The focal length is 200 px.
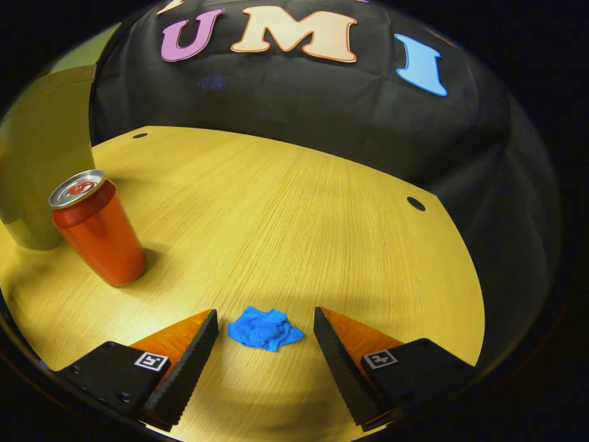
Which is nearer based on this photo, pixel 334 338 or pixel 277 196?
pixel 334 338

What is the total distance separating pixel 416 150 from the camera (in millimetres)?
483

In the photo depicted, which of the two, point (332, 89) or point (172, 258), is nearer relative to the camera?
point (172, 258)

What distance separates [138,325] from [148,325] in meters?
0.01

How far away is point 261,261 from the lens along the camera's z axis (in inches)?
7.79

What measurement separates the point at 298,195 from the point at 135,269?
266 mm

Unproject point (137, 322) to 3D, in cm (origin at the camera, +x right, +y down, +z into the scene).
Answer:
(-13.3, 10.2, 10.4)

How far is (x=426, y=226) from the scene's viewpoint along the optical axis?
1.148 feet

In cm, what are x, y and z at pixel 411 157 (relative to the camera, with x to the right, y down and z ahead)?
(38.4, -22.7, 50.6)

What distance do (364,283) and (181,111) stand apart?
824 mm

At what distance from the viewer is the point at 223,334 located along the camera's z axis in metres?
0.13

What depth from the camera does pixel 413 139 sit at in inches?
18.22

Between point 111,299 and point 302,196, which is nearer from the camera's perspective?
point 111,299

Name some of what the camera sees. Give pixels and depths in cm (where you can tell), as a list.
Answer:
- table (304,221): 27.0 cm
- crumpled blue paper (264,329)

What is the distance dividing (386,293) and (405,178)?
20.58 inches

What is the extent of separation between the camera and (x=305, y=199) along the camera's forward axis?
0.32 m

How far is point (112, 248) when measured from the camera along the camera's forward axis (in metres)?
0.10

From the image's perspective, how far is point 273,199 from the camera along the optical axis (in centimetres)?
29.8
